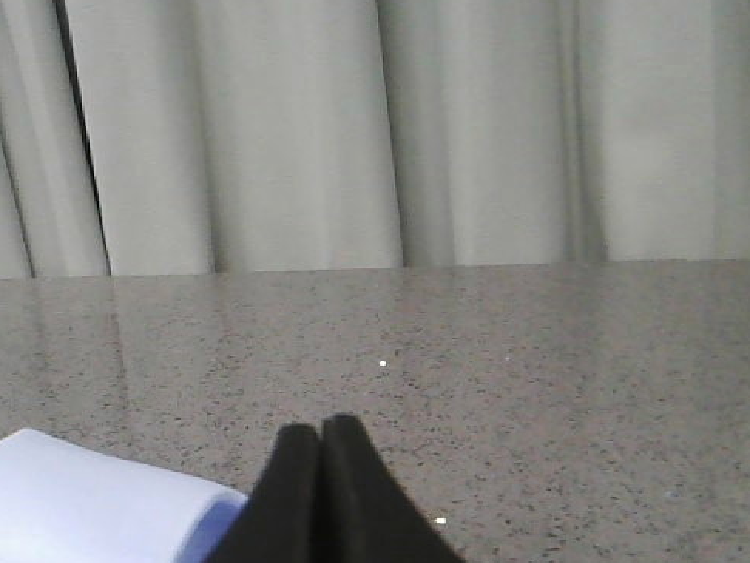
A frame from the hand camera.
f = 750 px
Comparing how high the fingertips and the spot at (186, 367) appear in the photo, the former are lower.
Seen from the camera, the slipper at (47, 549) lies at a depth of 22 cm.
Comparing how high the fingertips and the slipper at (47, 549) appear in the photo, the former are higher.
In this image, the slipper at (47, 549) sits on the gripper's left.
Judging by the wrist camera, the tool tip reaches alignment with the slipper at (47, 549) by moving down.
